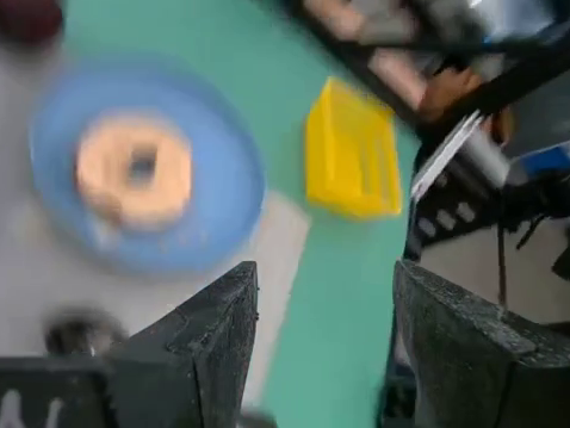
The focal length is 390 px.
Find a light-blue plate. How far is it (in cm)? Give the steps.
Location: (101, 88)
Edges: (32, 167), (261, 167)
Span in the image = 261 − 32 = 229 px
Actual span ≈ 19.1 cm
Distance from the camera = focal length × actual span ÷ span in the image = 390 × 19.1 ÷ 229 = 32.5 cm
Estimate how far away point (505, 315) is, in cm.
7.2
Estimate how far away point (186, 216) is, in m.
0.339
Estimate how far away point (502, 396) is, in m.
0.060
